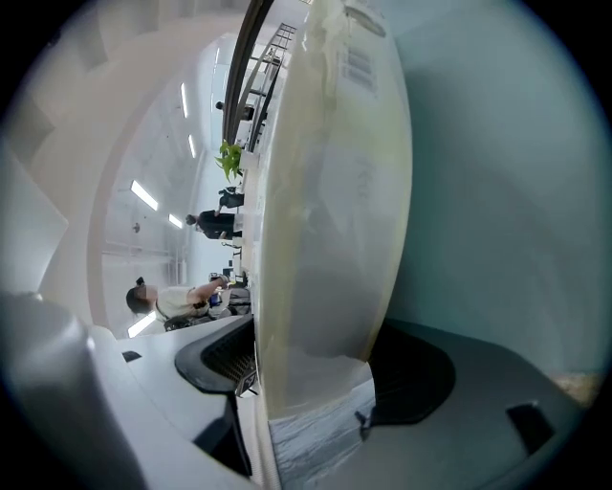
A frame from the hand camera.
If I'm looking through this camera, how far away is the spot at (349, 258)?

About 60 mm

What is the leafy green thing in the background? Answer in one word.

Plant

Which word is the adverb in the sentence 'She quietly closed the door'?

Quietly

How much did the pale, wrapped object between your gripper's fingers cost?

I can't tell its price from the photo.

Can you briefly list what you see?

A pale wrapped object, gripper fingers, people, a plant, ceiling lights

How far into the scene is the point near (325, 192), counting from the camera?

About 56 mm

